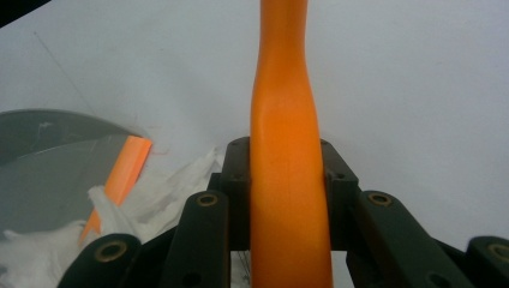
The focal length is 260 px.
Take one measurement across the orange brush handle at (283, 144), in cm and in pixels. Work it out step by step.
Physical size ≈ 2.3 cm
Endpoints: (251, 146), (319, 142)
Apparent size = √((319 - 251)² + (146 - 142)²) = 68 px
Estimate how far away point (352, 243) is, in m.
0.075
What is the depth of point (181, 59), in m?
0.232
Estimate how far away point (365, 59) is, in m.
0.200
